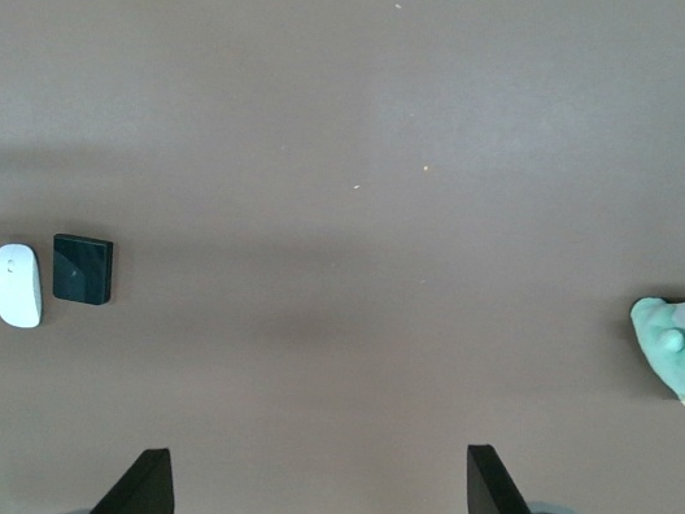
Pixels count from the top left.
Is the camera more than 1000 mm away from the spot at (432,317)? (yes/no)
no
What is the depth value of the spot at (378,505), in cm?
~65.7 cm
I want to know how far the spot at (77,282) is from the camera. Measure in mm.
~646 mm
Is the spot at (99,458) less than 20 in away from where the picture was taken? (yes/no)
no
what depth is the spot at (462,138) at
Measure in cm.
~56.7 cm
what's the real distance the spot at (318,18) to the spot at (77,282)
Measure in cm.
~43.9 cm
